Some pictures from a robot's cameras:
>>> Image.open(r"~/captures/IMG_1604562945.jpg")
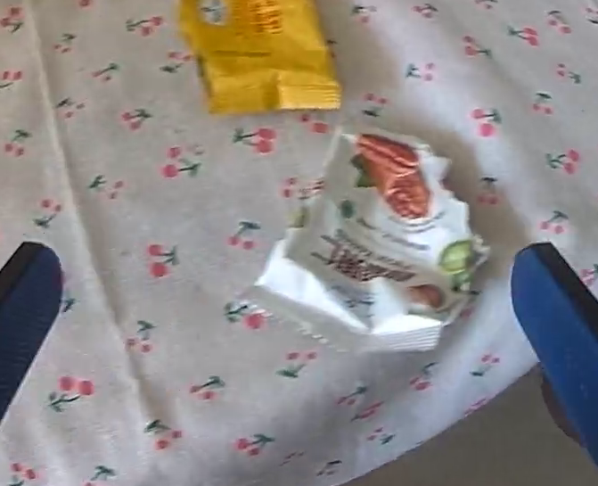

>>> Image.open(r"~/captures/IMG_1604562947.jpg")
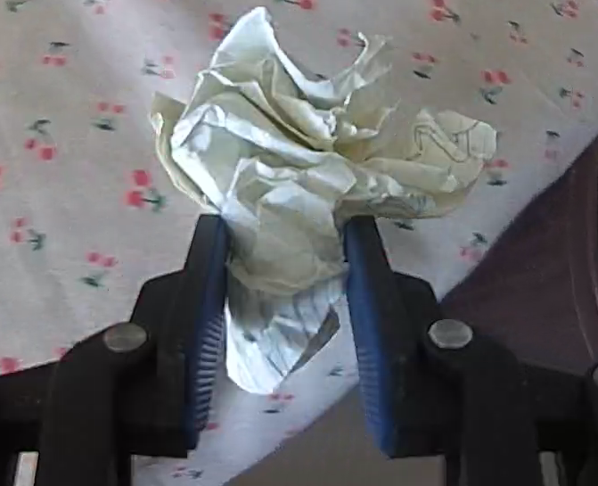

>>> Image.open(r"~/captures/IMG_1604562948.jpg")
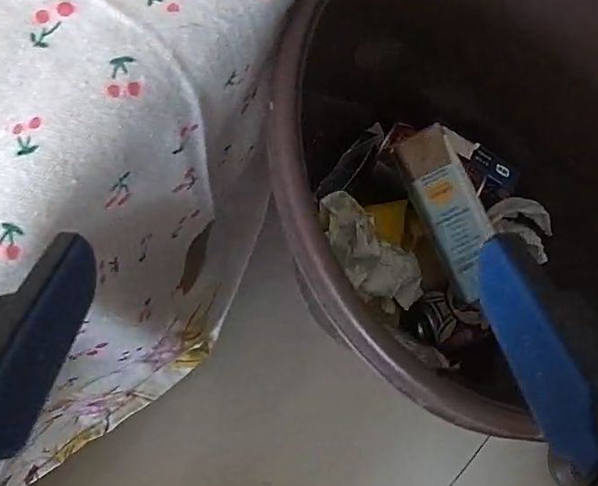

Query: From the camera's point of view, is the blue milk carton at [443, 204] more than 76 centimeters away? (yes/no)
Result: No.
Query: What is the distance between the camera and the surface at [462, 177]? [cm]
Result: The depth is 36 centimeters.
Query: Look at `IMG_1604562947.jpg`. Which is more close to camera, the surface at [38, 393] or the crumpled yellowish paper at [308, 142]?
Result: The surface at [38, 393] is nearer the lens.
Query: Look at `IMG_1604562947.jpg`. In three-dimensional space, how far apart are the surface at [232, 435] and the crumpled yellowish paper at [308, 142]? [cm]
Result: It comes to 14 centimeters.
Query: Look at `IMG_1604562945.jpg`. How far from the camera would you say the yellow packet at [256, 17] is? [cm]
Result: Around 24 centimeters.
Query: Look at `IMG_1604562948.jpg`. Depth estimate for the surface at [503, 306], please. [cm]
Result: 10 centimeters.
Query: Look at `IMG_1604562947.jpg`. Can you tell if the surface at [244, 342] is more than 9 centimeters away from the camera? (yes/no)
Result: Yes.
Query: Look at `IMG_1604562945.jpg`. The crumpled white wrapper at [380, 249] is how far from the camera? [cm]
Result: Approximately 21 centimeters.
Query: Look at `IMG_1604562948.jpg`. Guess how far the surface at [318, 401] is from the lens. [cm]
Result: That's 44 centimeters.
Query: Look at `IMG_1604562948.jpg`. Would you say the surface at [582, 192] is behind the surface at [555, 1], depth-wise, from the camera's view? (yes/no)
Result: Yes.
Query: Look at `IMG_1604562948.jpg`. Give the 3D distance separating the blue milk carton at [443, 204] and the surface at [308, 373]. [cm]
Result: 18 centimeters or so.
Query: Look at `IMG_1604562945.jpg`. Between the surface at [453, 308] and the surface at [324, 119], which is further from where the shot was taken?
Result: The more distant is the surface at [324, 119].
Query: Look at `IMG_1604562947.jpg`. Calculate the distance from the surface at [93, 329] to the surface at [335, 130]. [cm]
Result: I get 12 centimeters.
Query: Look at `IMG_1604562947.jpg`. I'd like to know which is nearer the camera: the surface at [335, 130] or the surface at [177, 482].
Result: The surface at [335, 130] is the nearer one.
